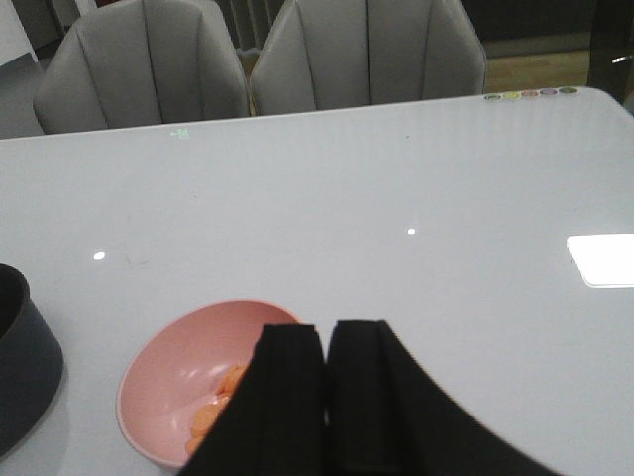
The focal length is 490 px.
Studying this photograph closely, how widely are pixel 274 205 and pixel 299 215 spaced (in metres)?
0.043

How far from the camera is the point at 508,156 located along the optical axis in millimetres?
631

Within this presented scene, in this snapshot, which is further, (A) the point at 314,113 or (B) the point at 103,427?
(A) the point at 314,113

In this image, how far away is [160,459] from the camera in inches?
11.17

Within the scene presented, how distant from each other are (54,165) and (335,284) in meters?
0.574

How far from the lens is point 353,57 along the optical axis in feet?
3.542

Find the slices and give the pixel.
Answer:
[214,411]

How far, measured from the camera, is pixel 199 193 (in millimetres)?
661

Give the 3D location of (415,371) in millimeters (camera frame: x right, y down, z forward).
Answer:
(19, 28, 93)

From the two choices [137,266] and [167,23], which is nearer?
[137,266]

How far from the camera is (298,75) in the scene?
1067 mm

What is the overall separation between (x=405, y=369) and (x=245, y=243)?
0.469 metres

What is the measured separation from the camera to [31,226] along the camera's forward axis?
0.650 metres

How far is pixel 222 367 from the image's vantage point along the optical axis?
388 millimetres

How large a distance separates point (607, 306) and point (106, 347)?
0.436 m

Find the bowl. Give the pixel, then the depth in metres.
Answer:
(187,372), 0.377 metres

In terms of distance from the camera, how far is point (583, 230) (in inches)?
19.39

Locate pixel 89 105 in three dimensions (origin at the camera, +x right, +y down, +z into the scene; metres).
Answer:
(-0.517, -0.278, 1.132)
